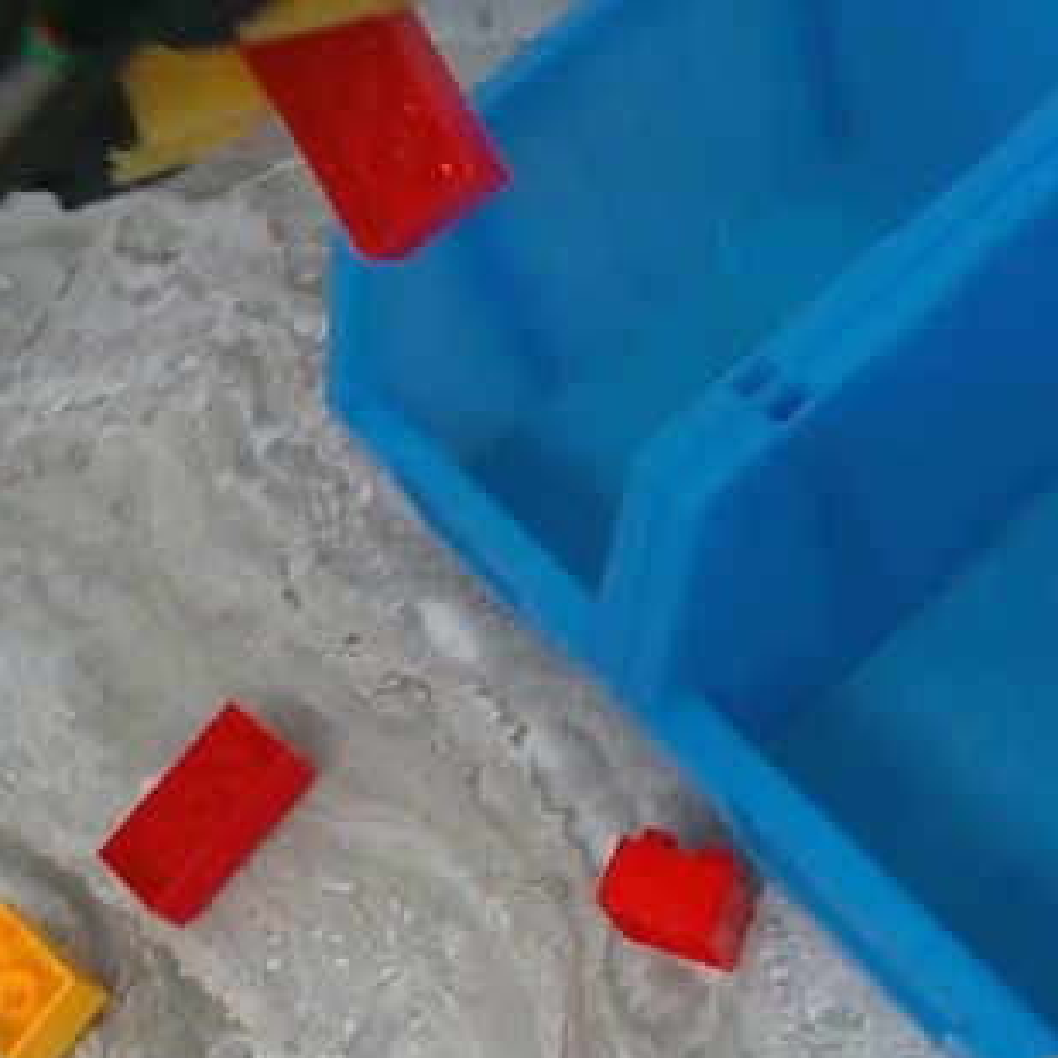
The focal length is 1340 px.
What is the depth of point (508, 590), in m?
0.393
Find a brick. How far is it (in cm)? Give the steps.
Position in the image: (378, 114)
Endpoints: (307, 162), (454, 75)
Apparent size = sqrt((454 - 307)^2 + (162 - 75)^2) = 171 px
Actual size ≈ 3.5 cm
Depth = focal length * actual size / apparent size = 1340 * 3.5 / 171 = 27.4 cm
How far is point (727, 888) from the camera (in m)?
0.329
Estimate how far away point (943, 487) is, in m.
0.343
